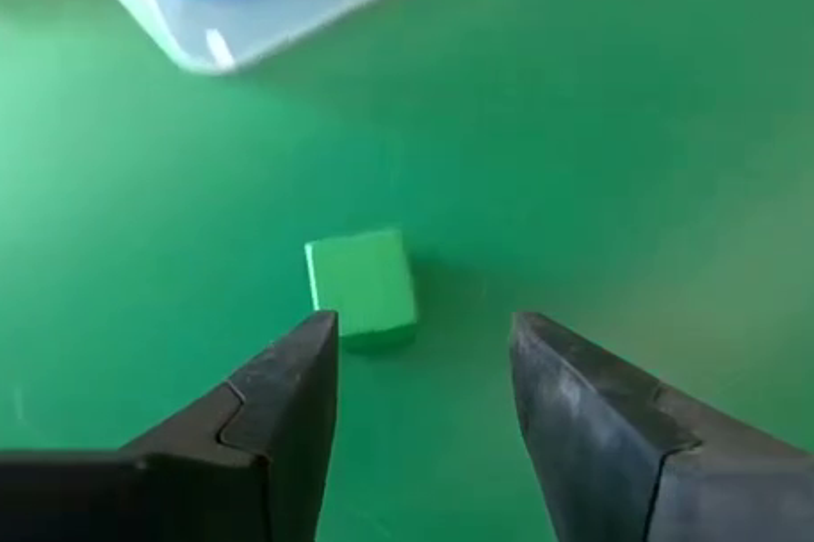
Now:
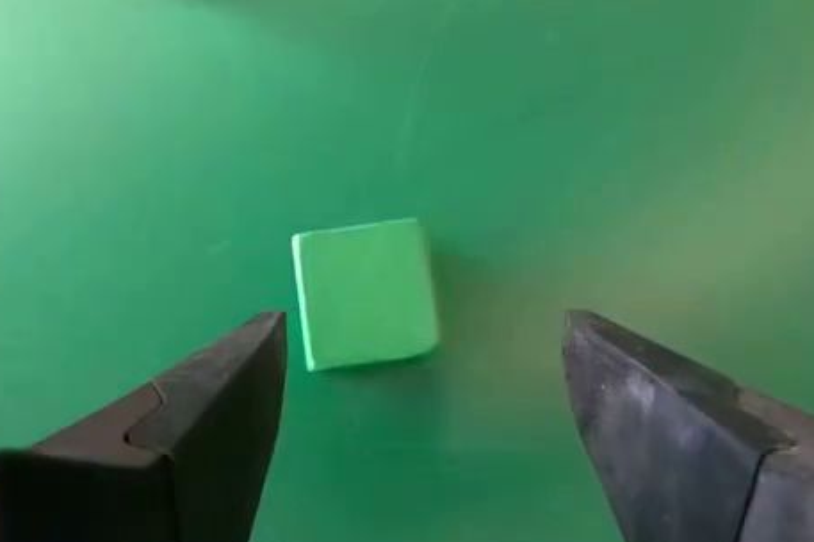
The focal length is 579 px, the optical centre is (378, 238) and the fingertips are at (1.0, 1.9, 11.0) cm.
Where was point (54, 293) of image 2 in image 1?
[123, 304]
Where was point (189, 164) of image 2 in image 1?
[225, 199]
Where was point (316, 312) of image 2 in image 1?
[324, 301]
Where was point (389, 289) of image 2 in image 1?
[374, 279]
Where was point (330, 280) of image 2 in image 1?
[331, 273]
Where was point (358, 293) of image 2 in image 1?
[352, 282]
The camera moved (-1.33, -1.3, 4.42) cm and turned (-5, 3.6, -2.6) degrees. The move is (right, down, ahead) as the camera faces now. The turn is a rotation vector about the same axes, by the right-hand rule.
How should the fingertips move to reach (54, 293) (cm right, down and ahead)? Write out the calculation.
In image 1: (123, 304)
Lens distortion: small
With the camera's turn undone = (123, 304) rotated by (5, -3.6, 2.6) degrees = (78, 242)
Disparity in y = 242 − 293 = -51 px
Pixels from centre = 242 − 238 = 4 px
Depth = (focal length × move down − pixels from centre × move ahead) ÷ disparity = (579 × (-1.3) − 4 × 4.42) ÷ (-51) = (-752.7 − 17.68) ÷ (-51) = -770.38 ÷ (-51) = 15.1 cm
Right of the camera = (x − centre x) × depth ÷ focal length = (54 − 378) × 15.1 ÷ 579 = -8.4 cm
Down from the camera = (y − centre y) × depth ÷ focal length = (293 − 238) × 15.1 ÷ 579 = 1.4 cm
Offset = (right, down, depth) − fingertips = (-8.4, 1.4, 15.1) − (1.0, 1.9, 11.0) = (-9.4, -0.5, 4.1) cm
Between the fingers? no
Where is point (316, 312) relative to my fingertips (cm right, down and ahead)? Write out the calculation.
In image 1: (324, 301)
Lens distortion: small
With the camera's turn undone = (324, 301) rotated by (5, -3.6, 2.6) degrees = (286, 247)
Disparity in y = 247 − 312 = -65 px
Pixels from centre = 247 − 238 = 9 px
Depth = (focal length × move down − pixels from centre × move ahead) ÷ disparity = (579 × (-1.3) − 9 × 4.42) ÷ (-65) = (-752.7 − 39.78) ÷ (-65) = -792.48 ÷ (-65) = 12.2 cm
Right of the camera = (x − centre x) × depth ÷ focal length = (316 − 378) × 12.2 ÷ 579 = -1.3 cm
Down from the camera = (y − centre y) × depth ÷ focal length = (312 − 238) × 12.2 ÷ 579 = 1.6 cm
Offset = (right, down, depth) − fingertips = (-1.3, 1.6, 12.2) − (1.0, 1.9, 11.0) = (-2.3, -0.3, 1.2) cm
Between the fingers? maybe
